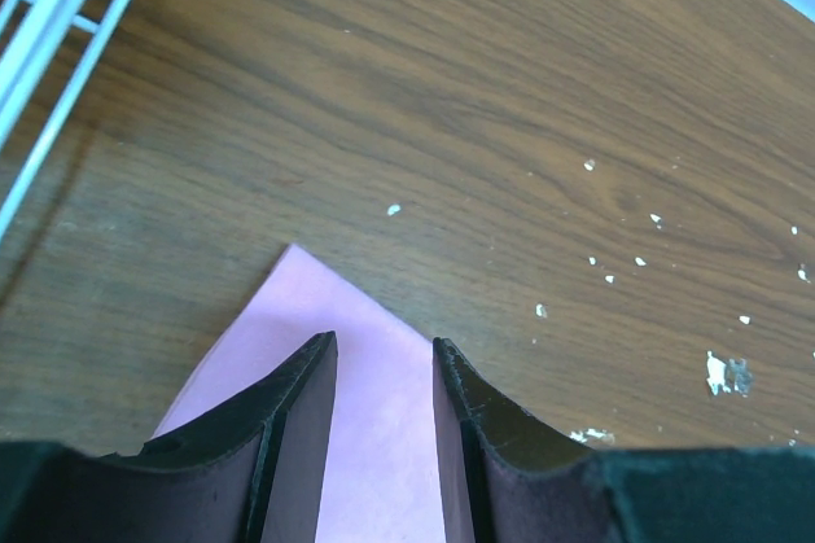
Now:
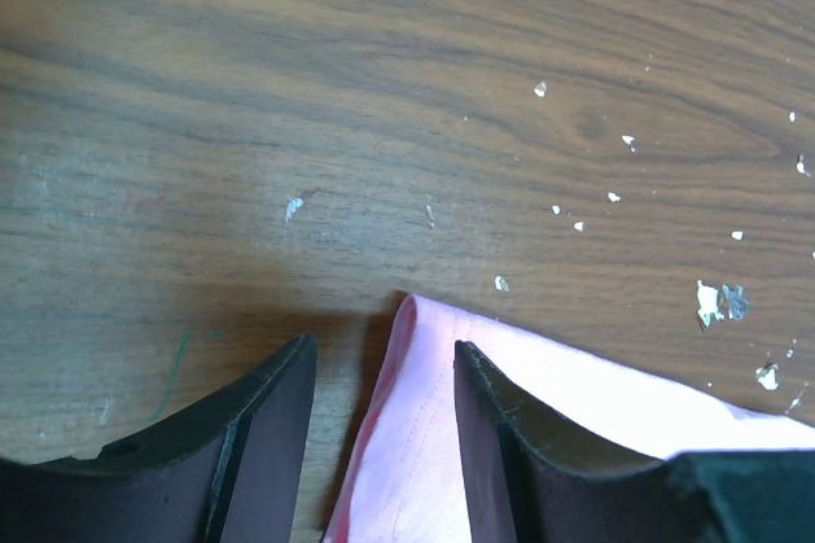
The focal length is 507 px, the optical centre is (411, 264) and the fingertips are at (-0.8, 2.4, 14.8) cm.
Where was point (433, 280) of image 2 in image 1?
[487, 294]
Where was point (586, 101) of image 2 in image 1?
[624, 181]
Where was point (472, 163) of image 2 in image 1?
[531, 209]
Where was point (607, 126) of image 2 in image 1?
[639, 204]
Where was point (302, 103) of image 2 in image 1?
[413, 136]
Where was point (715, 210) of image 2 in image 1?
[726, 293]
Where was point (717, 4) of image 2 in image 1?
[733, 130]
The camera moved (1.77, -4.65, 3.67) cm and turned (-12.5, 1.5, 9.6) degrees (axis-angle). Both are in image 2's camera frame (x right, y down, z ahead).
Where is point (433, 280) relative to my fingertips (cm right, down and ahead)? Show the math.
In image 1: (487, 294)
Lens distortion: small
Corrected for the turn = (487, 294) rotated by (12.5, -1.5, -9.6) degrees = (469, 171)
Disparity in y = 171 - 280 = -109 px
Pixels from centre = 171 - 264 = -93 px
Depth = (focal length * move down - pixels from centre * move ahead) / disparity = (507 * (-4.65) - (-93) * 3.67) / (-109) = (-2357.55 - (-341.31)) / (-109) = -2016.24 / (-109) = 18.5 cm
Right of the camera = (x - centre x) * depth / focal length = (433 - 411) * 18.5 / 507 = 0.8 cm
Down from the camera = (y - centre y) * depth / focal length = (280 - 264) * 18.5 / 507 = 0.6 cm
Offset = (right, down, depth) - fingertips = (0.8, 0.6, 18.5) - (-0.8, 2.4, 14.8) = (1.6, -1.8, 3.7) cm
Between the fingers? no
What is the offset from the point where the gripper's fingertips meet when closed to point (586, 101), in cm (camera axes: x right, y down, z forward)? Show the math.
In image 1: (624, 181)
Lens distortion: small
Corrected for the turn = (624, 181) rotated by (12.5, -1.5, -9.6) degrees = (596, 27)
Disparity in y = 27 - 101 = -74 px
Pixels from centre = 27 - 264 = -237 px
Depth = (focal length * move down - pixels from centre * move ahead) / disparity = (507 * (-4.65) - (-237) * 3.67) / (-74) = (-2357.55 - (-869.79)) / (-74) = -1487.76 / (-74) = 20.1 cm
Right of the camera = (x - centre x) * depth / focal length = (586 - 411) * 20.1 / 507 = 6.9 cm
Down from the camera = (y - centre y) * depth / focal length = (101 - 264) * 20.1 / 507 = -6.5 cm
Offset = (right, down, depth) - fingertips = (6.9, -6.5, 20.1) - (-0.8, 2.4, 14.8) = (7.7, -8.9, 5.3) cm
Between the fingers? no
